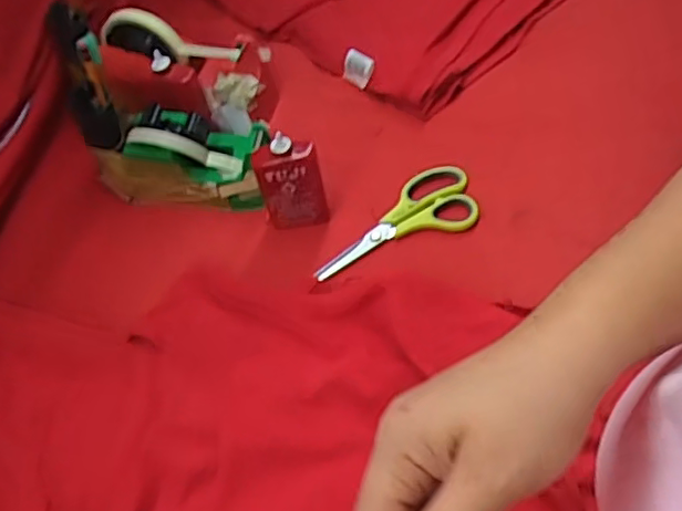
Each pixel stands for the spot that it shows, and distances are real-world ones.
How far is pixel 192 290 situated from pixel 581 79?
465 millimetres

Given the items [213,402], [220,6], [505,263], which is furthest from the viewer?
[220,6]

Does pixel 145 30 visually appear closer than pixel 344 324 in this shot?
No

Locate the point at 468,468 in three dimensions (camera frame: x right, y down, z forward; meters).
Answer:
(0.050, 0.084, 0.264)

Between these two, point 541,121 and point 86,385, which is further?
point 541,121

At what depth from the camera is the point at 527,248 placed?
62.8 centimetres

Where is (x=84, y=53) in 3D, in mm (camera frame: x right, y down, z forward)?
(-214, -169, 561)

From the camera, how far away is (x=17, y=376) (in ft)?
1.925

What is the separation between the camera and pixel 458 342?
549 mm

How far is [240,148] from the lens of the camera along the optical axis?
0.642m

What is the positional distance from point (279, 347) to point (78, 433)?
0.177 m

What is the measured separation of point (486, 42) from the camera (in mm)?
739

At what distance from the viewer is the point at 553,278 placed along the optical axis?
0.628 m

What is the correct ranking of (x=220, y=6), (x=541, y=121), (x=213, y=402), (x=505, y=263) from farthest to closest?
(x=220, y=6)
(x=541, y=121)
(x=505, y=263)
(x=213, y=402)

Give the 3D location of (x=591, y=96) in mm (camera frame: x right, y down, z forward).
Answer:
(265, -168, 708)

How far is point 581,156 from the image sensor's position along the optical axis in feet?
2.196

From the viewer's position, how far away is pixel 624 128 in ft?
2.230

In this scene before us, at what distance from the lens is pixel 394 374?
0.540 meters

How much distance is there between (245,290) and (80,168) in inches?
10.01

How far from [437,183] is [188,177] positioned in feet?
0.785

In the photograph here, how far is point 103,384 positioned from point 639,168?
53.5 cm

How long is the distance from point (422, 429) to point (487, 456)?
0.029m

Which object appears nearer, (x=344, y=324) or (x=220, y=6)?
(x=344, y=324)
